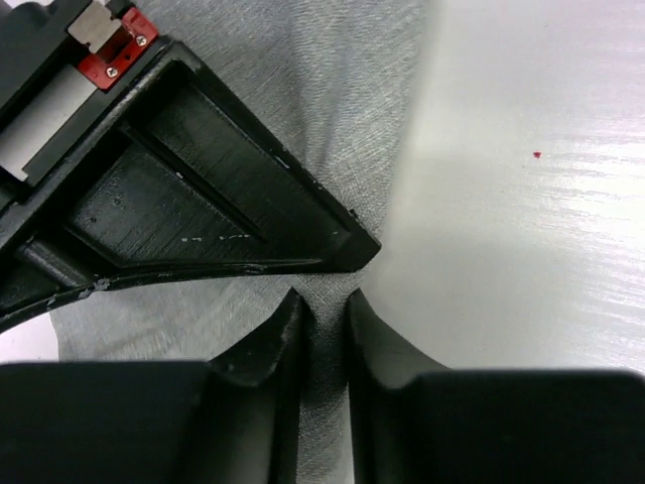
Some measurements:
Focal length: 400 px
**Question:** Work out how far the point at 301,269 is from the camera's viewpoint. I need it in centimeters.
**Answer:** Close to 12.0 cm.

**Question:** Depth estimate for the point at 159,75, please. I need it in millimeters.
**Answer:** Depth: 91 mm.

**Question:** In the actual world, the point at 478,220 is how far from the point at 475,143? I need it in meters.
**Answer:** Around 0.026 m.

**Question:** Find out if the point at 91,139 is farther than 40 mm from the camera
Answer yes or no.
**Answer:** Yes

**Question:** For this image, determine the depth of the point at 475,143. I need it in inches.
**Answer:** I'd say 5.3 in.

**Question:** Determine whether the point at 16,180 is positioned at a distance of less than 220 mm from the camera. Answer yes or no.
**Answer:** Yes

